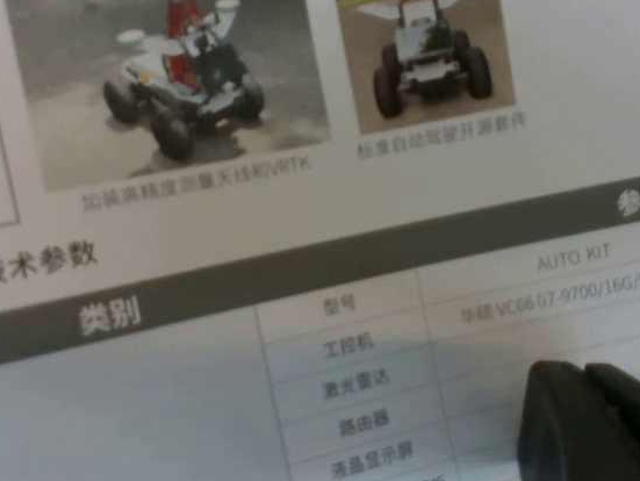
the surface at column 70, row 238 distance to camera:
0.107 m.
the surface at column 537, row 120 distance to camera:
0.123 m.
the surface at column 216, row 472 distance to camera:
0.108 m.
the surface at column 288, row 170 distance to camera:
0.113 m.
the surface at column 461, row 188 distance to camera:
0.118 m.
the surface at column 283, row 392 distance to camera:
0.110 m.
